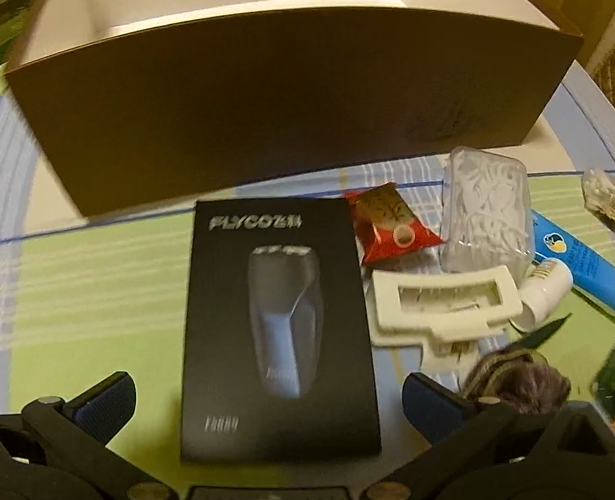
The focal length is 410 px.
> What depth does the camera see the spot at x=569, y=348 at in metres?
About 0.219 meters from the camera.
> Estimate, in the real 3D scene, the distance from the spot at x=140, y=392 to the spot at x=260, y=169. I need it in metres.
0.146 meters
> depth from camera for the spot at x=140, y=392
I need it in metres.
The spot at x=140, y=392 sits about 0.186 meters away.
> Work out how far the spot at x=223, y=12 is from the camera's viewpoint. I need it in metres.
About 0.351 meters from the camera.
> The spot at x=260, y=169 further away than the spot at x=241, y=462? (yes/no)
Yes.
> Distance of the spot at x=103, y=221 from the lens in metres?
It's about 0.233 meters away.
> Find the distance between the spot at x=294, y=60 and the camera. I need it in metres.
0.178 meters or so.
